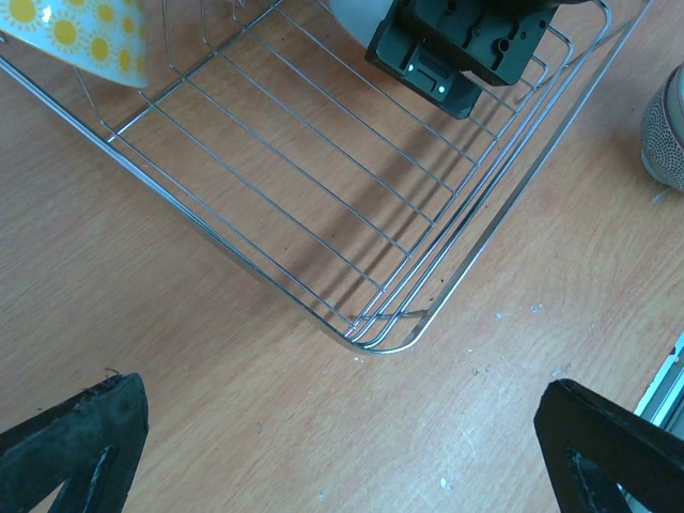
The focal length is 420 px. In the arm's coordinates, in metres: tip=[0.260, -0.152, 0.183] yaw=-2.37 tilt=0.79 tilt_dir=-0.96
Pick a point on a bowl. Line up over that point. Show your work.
Bowl: pixel (98, 36)
Spot straight below the gripper: (297, 397)
Error right in the picture: about -0.113 m
Error up in the picture: about 0.168 m
Picture right, in the arm's axes = (cos(yaw), sin(yaw)) = (cos(-2.37), sin(-2.37)) = (-0.717, -0.697)
Picture up, in the arm's axes = (-sin(yaw), cos(yaw)) = (0.697, -0.717)
Move = error right * picture right + error up * picture up = -0.113 * (-0.717, -0.697) + 0.168 * (0.697, -0.717) = (0.198, -0.042) m
Goal = tip + move = (0.260, -0.152) + (0.198, -0.042) = (0.458, -0.194) m
Length of the move = sqrt(0.198^2 + (-0.042)^2) = 0.202 m
Lined up before the move (within 0.02 m)? 0.202 >= 0.02, so no
